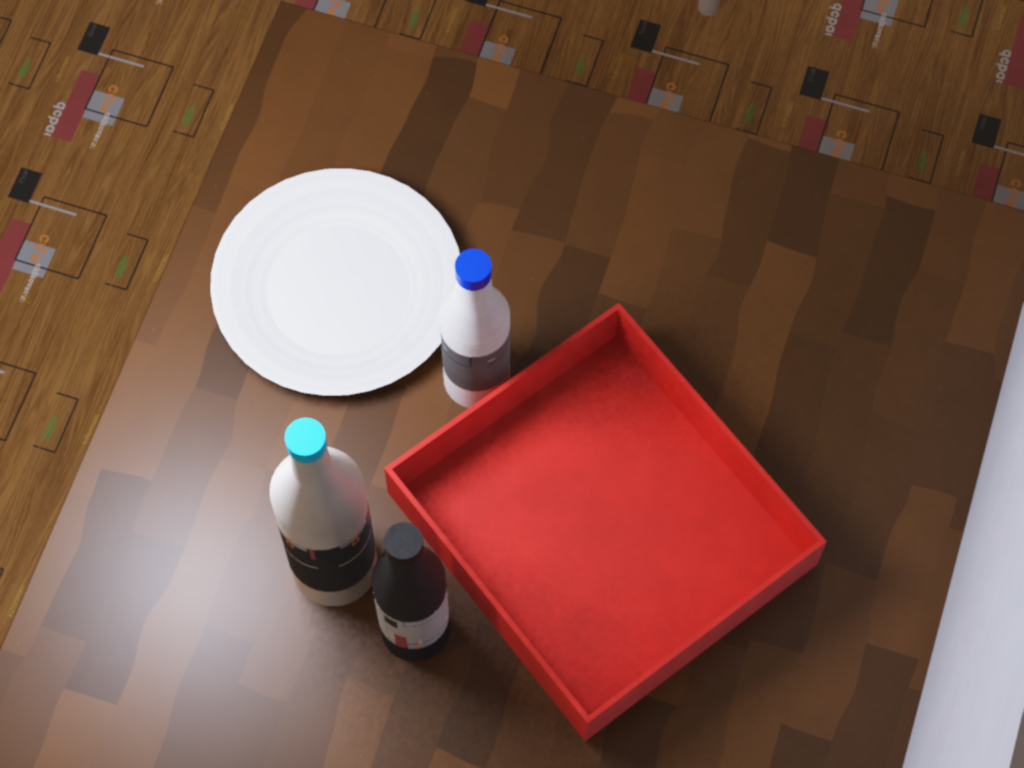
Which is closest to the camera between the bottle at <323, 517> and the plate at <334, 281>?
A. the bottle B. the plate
A
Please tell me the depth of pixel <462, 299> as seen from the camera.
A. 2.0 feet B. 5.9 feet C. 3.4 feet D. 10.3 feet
B
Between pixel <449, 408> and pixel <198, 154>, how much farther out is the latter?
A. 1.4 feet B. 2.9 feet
B
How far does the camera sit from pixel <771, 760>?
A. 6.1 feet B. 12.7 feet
A
